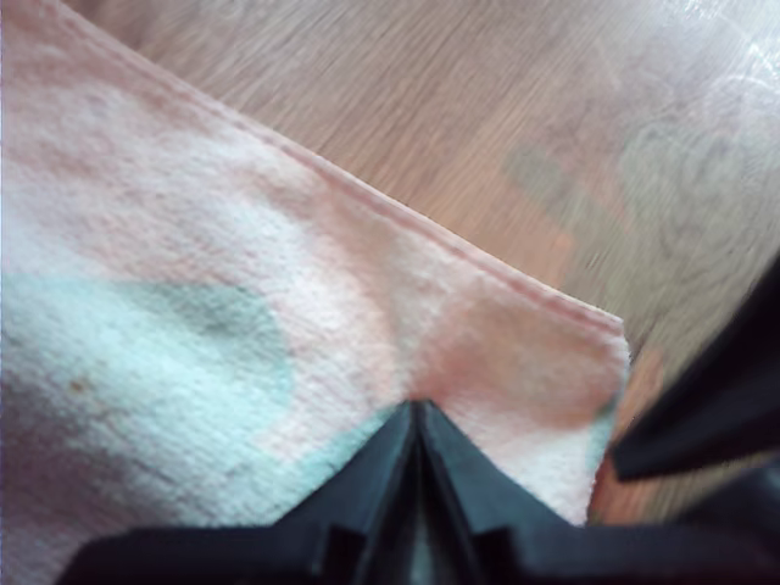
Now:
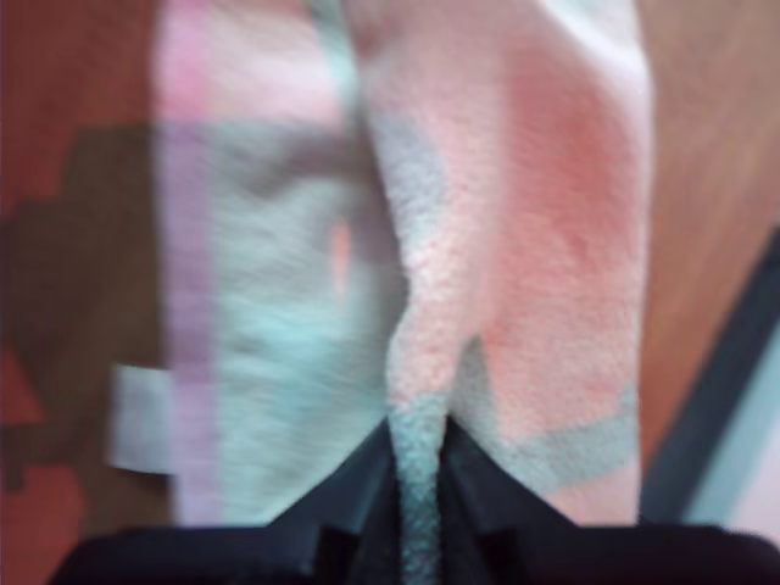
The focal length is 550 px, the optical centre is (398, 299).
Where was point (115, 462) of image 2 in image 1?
out of view
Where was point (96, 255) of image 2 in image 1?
out of view
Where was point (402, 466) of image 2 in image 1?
moved
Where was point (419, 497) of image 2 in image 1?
moved
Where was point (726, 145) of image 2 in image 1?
out of view
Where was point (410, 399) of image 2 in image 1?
moved
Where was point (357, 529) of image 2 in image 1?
on the gripper
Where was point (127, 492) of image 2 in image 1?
out of view
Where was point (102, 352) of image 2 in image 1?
out of view
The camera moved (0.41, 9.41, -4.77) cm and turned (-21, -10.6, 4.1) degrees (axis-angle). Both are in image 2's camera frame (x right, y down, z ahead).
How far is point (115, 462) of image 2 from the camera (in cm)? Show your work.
In image 1: out of view, so can't triangulate
Depth ≈ 16.4 cm
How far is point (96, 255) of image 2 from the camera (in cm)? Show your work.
In image 1: out of view, so can't triangulate
Depth ≈ 16.5 cm
